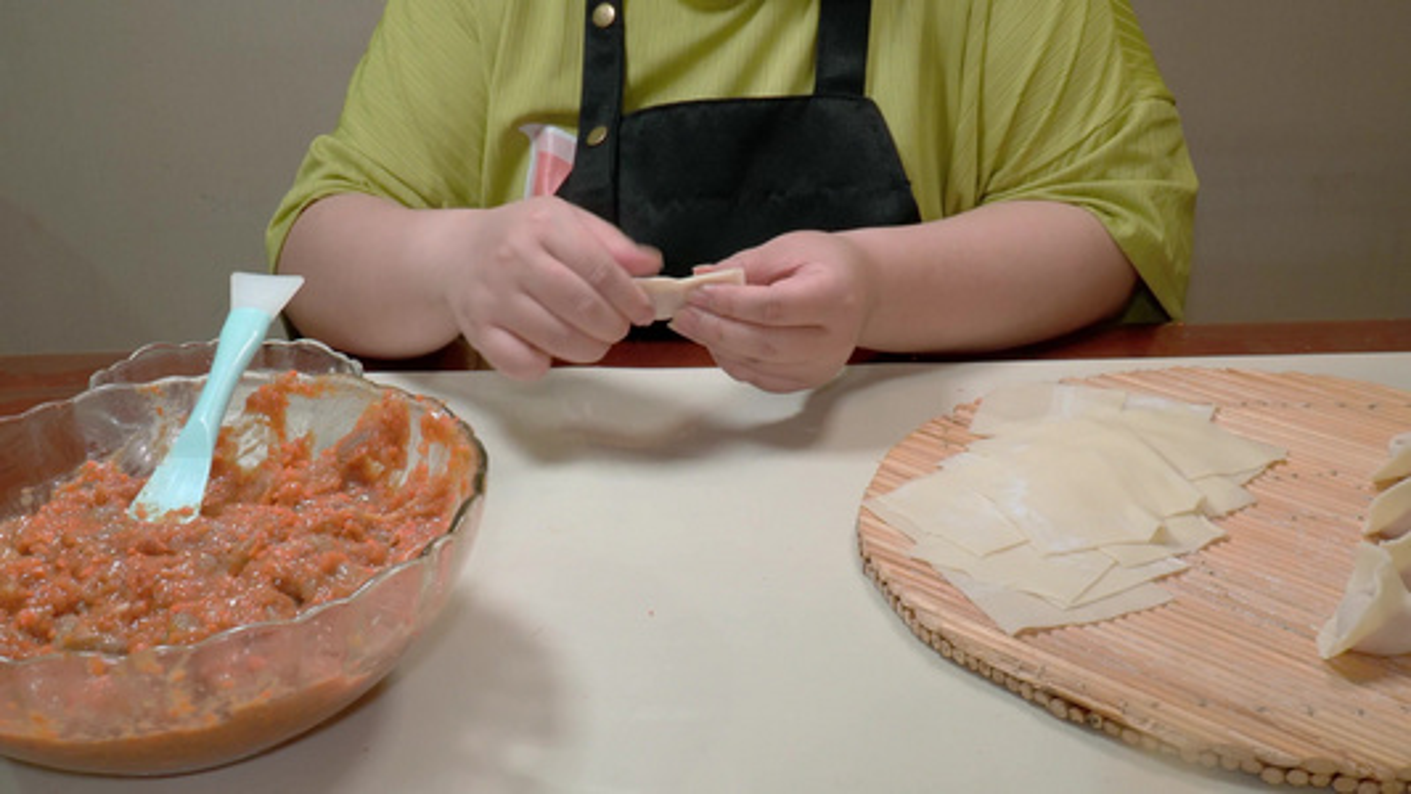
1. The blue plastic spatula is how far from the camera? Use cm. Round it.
100
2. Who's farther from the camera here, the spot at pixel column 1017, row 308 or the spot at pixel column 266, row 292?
spot at pixel column 1017, row 308
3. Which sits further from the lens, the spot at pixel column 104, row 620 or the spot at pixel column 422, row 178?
spot at pixel column 422, row 178
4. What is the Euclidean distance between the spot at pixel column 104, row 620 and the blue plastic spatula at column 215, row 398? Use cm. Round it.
18
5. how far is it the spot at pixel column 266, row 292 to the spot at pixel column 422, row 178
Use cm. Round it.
41
